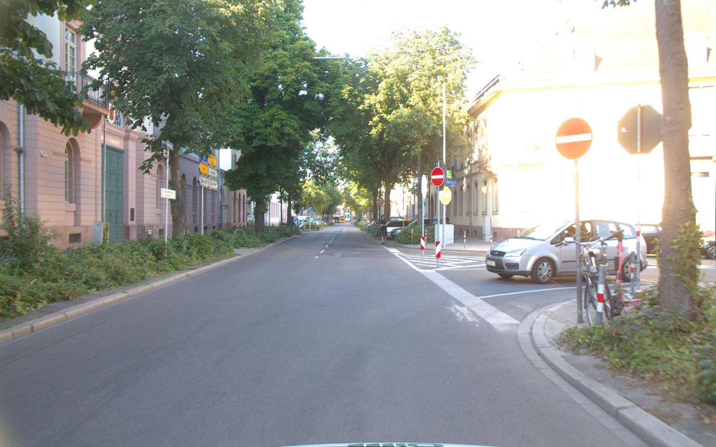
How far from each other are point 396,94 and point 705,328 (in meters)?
28.9

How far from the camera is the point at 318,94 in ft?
123

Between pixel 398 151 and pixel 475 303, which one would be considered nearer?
pixel 475 303

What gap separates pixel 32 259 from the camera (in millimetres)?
13250

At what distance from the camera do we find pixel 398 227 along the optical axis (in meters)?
39.4

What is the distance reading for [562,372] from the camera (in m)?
6.03

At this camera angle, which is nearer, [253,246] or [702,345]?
[702,345]

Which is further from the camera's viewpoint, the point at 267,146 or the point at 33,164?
the point at 267,146

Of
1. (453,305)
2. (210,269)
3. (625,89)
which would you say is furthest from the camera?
(625,89)

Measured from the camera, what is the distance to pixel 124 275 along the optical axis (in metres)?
13.5

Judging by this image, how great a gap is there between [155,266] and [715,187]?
89.6 ft

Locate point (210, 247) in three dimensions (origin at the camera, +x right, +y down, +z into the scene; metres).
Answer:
(-5.48, 0.94, 21.50)

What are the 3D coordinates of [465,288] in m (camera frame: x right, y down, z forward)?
(2.20, 1.41, 12.99)

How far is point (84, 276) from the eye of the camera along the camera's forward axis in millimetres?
12405

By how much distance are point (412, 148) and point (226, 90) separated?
531 inches

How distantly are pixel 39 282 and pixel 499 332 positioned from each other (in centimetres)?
895

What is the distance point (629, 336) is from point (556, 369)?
759 mm

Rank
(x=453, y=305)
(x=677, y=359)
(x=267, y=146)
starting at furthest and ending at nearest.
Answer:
(x=267, y=146) → (x=453, y=305) → (x=677, y=359)

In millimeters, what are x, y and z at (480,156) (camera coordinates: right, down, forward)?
(6982, -3619, 35909)

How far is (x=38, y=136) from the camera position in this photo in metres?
21.1

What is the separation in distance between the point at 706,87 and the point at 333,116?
786 inches

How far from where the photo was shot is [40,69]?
963 centimetres

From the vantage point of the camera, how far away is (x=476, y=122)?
4054 cm
